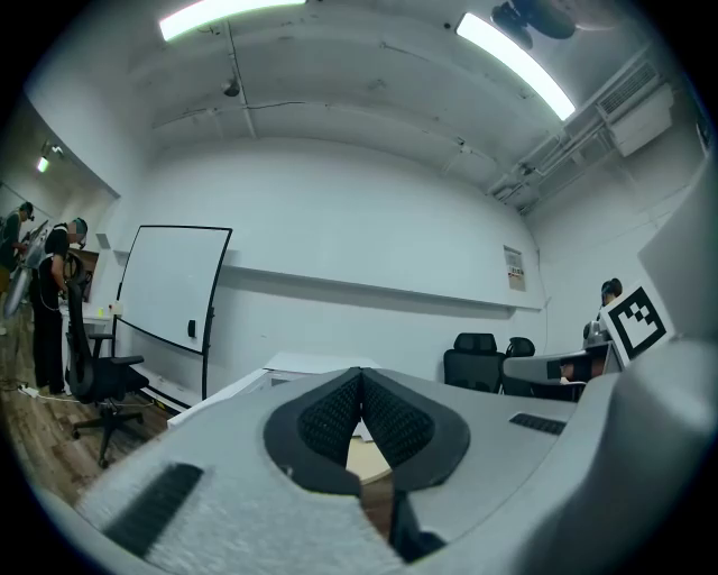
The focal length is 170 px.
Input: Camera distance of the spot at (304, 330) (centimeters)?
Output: ~121.7 centimeters
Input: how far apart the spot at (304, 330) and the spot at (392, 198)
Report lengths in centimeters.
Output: ~139.0 centimeters
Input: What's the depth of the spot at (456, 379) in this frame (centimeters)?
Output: ~112.1 centimeters
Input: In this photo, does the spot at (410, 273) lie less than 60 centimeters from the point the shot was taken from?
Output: no
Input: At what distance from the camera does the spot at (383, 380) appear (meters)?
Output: ~0.089 meters
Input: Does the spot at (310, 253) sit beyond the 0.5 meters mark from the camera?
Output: yes
